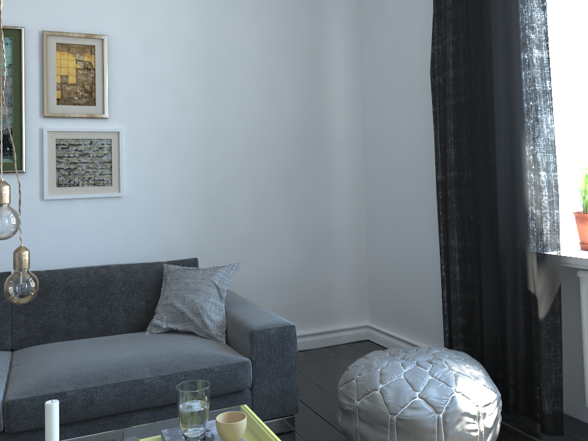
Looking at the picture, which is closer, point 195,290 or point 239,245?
point 195,290

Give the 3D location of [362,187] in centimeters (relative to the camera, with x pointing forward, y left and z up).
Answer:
(414, -49, 24)

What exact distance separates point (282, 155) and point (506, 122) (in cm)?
163

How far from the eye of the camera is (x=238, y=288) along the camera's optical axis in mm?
3803

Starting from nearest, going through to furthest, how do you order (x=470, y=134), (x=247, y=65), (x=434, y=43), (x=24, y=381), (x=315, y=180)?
(x=24, y=381) → (x=470, y=134) → (x=434, y=43) → (x=247, y=65) → (x=315, y=180)

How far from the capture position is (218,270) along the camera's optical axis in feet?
9.97

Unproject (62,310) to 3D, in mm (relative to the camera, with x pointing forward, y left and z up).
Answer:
(2980, 1150, -442)

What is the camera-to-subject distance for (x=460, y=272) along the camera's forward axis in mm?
3019

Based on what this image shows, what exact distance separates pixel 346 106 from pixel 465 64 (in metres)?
1.29

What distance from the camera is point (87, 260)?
343cm

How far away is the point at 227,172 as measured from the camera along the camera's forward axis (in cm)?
373

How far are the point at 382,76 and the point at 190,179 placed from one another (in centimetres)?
145

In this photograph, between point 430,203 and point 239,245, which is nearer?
point 430,203

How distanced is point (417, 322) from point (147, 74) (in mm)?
2259

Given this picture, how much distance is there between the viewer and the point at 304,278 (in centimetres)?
399

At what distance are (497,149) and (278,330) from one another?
1.32 metres

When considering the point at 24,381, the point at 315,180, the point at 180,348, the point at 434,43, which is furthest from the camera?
the point at 315,180

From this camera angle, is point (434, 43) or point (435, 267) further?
point (435, 267)

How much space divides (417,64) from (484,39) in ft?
2.43

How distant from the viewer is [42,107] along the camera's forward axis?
3275mm

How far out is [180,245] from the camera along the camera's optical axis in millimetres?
3637

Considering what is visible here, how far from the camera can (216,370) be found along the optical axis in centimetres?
254

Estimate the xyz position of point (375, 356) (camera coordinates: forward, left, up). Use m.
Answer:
(2.66, -0.36, -0.60)
